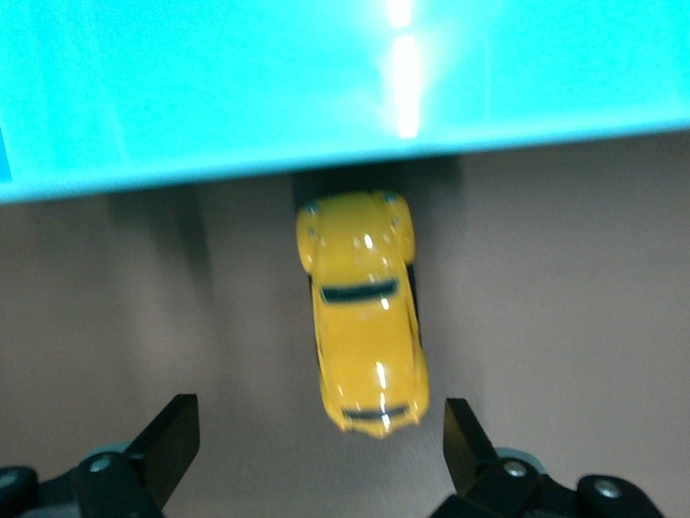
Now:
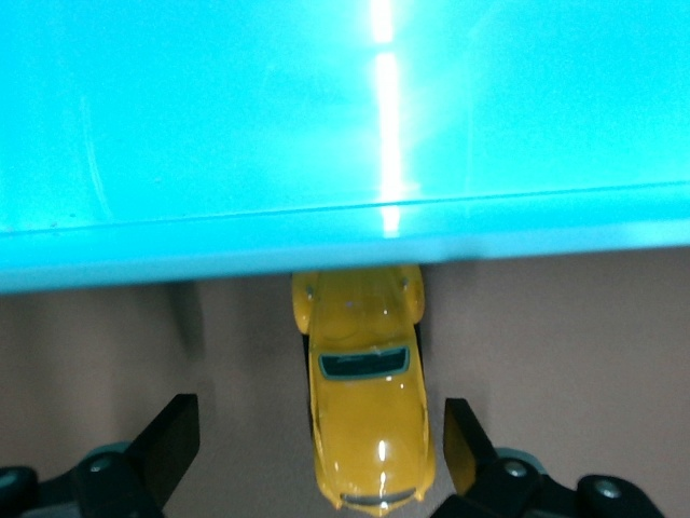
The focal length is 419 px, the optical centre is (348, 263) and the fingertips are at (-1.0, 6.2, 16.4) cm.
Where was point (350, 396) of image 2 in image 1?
[349, 320]
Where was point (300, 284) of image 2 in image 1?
[303, 226]
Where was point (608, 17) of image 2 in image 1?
out of view
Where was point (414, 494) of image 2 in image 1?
[409, 410]
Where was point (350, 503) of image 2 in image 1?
[354, 419]
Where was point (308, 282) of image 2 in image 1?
[310, 224]
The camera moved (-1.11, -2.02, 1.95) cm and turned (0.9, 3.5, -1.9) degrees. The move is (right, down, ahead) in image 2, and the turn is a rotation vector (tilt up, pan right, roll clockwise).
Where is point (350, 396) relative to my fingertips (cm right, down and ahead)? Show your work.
Same point in image 1: (349, 320)
Lens distortion: small
With the camera's turn undone = (349, 320) rotated by (-0.9, -3.5, 1.9) degrees = (321, 326)
Shift in y = 326 − 396 = -70 px
Pixels from centre = 326 − 263 = 63 px
Depth = (focal length × move down − pixels from centre × move ahead) / shift = (419 × (-2.02) − 63 × 1.95) / (-70) = (-846.38 − 122.85) / (-70) = -969.23 / (-70) = 13.8 cm
Right of the camera = (x − centre x) × depth / focal length = (350 − 348) × 13.8 / 419 = 0.1 cm
Down from the camera = (y − centre y) × depth / focal length = (396 − 263) × 13.8 / 419 = 4.4 cm
From the fingertips = (right, down, depth) − fingertips = (0.1, 4.4, 13.8) − (-1.0, 6.2, 16.4) = (1.1, -1.8, -2.6) cm
If I closed now, would that point be between the fingertips? no
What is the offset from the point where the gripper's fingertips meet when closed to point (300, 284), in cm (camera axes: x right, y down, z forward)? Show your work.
Same point in image 1: (303, 226)
Lens distortion: small
With the camera's turn undone = (303, 226) rotated by (-0.9, -3.5, 1.9) degrees = (278, 230)
Shift in y = 230 − 284 = -54 px
Pixels from centre = 230 − 263 = -33 px
Depth = (focal length × move down − pixels from centre × move ahead) / shift = (419 × (-2.02) − (-33) × 1.95) / (-54) = (-846.38 − (-64.35)) / (-54) = -782.03 / (-54) = 14.5 cm
Right of the camera = (x − centre x) × depth / focal length = (300 − 348) × 14.5 / 419 = -1.7 cm
Down from the camera = (y − centre y) × depth / focal length = (284 − 263) × 14.5 / 419 = 0.7 cm
From the fingertips = (right, down, depth) − fingertips = (-1.7, 0.7, 14.5) − (-1.0, 6.2, 16.4) = (-0.7, -5.5, -1.9) cm
If I closed now, would that point be between the fingertips? no
